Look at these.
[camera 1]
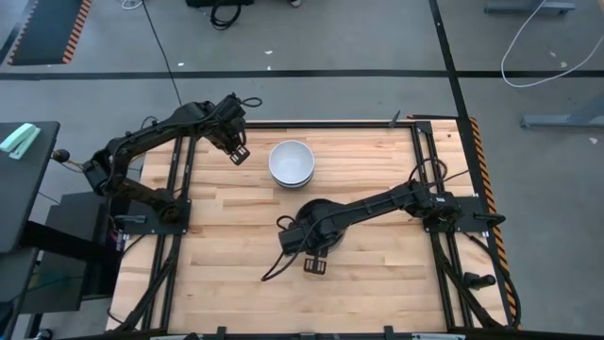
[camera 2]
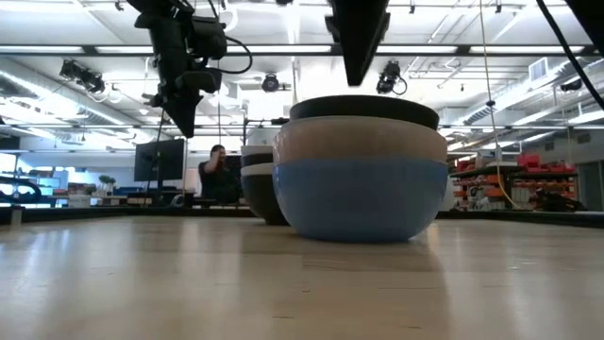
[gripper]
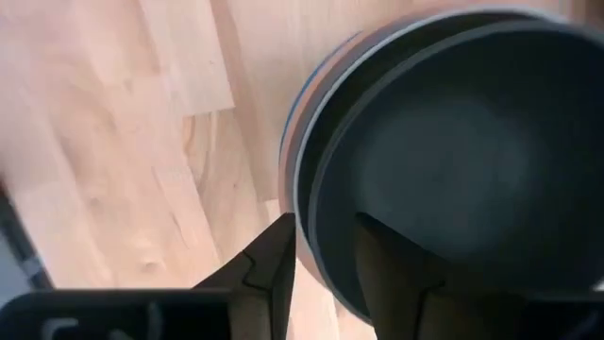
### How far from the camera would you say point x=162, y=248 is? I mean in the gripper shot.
258 mm

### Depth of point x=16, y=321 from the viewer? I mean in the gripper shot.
36 mm

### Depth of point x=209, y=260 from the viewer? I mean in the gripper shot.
263 mm

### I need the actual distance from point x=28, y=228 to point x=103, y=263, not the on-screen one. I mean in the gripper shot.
63 mm

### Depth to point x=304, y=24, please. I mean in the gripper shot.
213 mm

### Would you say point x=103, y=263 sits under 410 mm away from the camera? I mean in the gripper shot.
Yes

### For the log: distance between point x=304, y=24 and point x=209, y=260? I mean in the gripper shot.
202 mm

